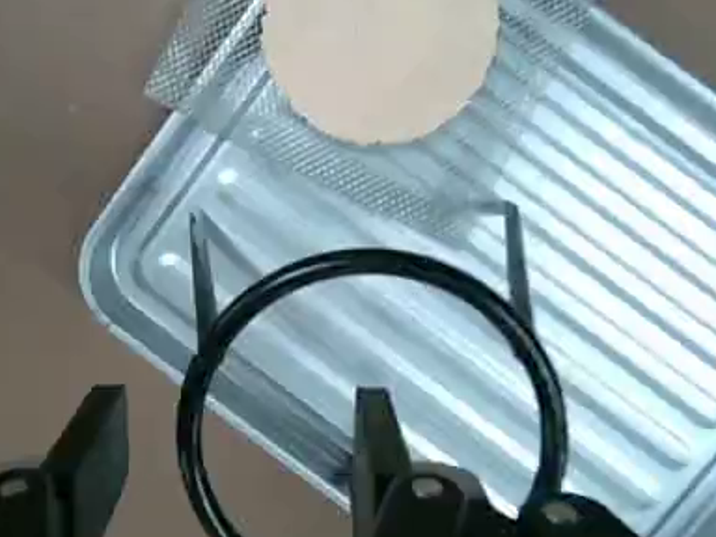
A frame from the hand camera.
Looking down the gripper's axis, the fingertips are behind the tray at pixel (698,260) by 111 mm.
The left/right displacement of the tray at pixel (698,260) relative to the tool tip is 159 mm right.
